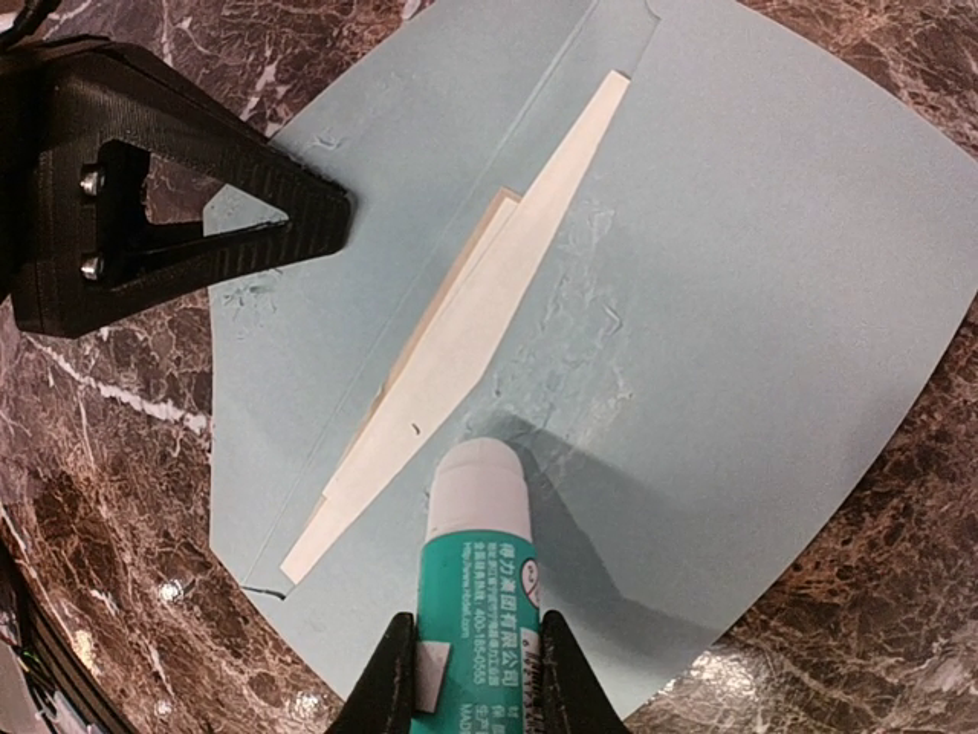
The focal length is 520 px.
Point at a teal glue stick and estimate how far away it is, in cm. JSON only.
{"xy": [477, 681], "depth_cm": 6.9}
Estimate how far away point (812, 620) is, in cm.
9.2
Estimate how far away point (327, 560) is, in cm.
13.7
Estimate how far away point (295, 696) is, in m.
0.150
